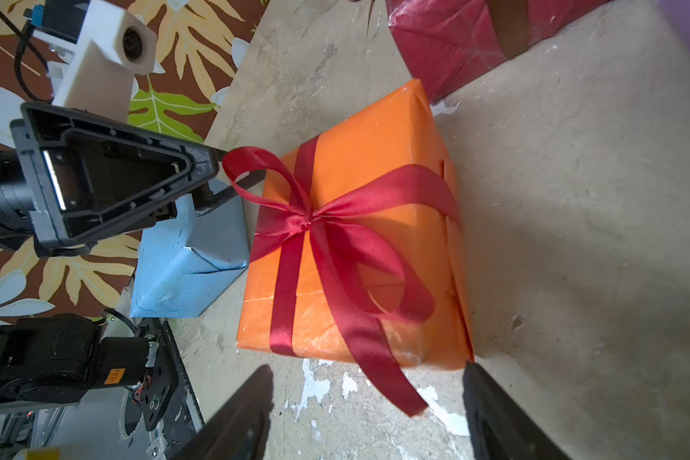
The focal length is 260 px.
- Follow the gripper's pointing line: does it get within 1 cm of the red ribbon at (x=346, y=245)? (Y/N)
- N
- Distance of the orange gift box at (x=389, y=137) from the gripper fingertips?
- about 10.8 cm
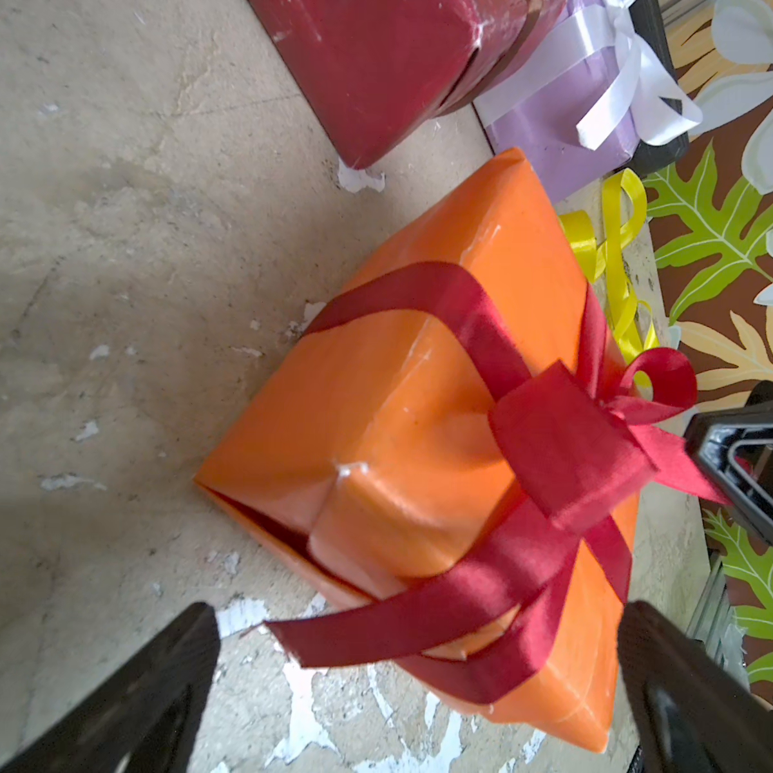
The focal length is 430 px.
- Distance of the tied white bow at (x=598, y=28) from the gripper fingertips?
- about 29.6 cm
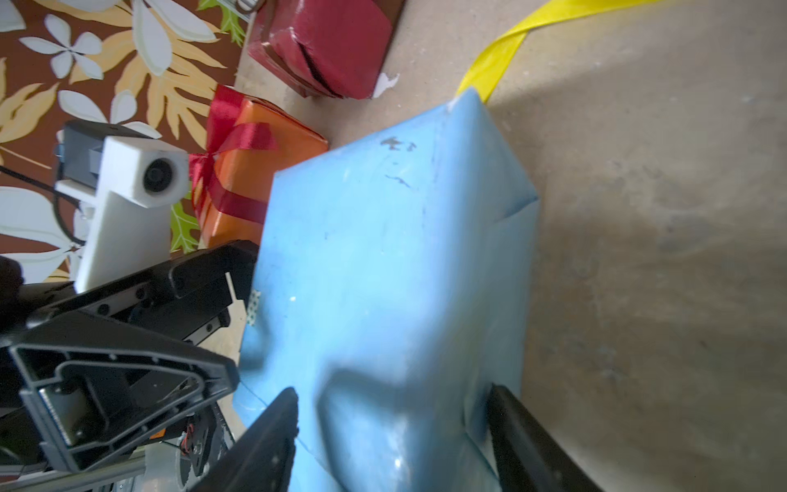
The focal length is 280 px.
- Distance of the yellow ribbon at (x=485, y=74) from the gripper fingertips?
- about 17.2 cm
